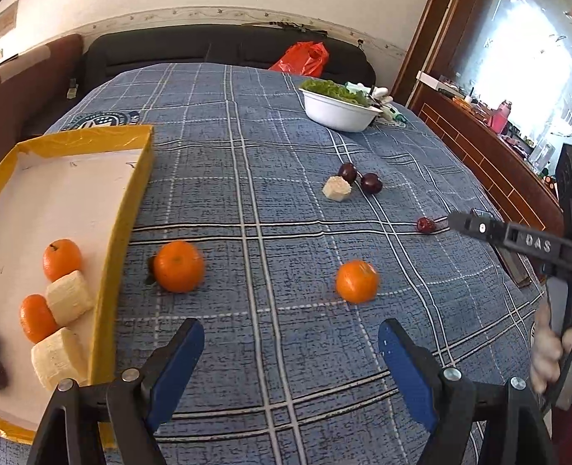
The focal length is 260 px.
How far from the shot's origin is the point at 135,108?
1.199 feet

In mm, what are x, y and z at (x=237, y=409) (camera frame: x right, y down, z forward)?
(-31, 107, 127)

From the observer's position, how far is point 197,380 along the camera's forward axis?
0.135m

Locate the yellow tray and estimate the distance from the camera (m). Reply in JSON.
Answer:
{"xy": [127, 229], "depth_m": 0.176}

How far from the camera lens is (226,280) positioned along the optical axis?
192 millimetres

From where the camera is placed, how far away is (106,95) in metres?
0.392

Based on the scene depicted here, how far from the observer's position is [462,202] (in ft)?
1.205

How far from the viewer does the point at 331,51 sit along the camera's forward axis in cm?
125.9

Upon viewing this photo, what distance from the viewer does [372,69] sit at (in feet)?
4.545

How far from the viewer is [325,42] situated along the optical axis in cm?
125.0

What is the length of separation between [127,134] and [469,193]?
0.566 m

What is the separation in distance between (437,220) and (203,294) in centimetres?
30.0

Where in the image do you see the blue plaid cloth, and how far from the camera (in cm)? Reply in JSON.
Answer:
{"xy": [293, 387], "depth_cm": 14.5}

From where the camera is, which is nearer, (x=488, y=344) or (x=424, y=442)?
(x=424, y=442)

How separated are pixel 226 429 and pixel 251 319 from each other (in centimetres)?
8.0

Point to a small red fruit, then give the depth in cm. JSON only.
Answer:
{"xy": [426, 225], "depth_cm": 28.0}

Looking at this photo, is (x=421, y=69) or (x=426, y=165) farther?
(x=421, y=69)

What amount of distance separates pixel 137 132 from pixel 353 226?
0.276 meters

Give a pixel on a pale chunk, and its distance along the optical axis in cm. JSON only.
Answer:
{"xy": [337, 188], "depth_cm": 28.2}

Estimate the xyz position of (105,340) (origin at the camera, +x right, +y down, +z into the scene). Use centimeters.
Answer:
(-10.8, 6.1, 11.4)

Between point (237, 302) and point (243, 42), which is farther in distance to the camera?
point (243, 42)

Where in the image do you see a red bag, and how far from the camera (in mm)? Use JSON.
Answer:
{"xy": [303, 58], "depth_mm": 947}
